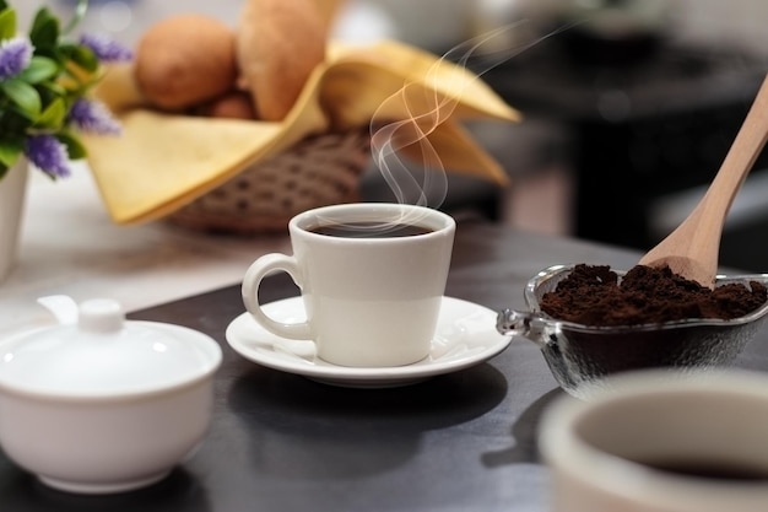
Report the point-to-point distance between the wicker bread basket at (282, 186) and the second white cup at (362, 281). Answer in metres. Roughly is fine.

0.3

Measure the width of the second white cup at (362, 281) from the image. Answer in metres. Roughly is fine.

0.1

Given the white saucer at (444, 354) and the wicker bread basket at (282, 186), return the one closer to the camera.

white saucer

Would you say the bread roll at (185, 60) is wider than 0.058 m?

Yes

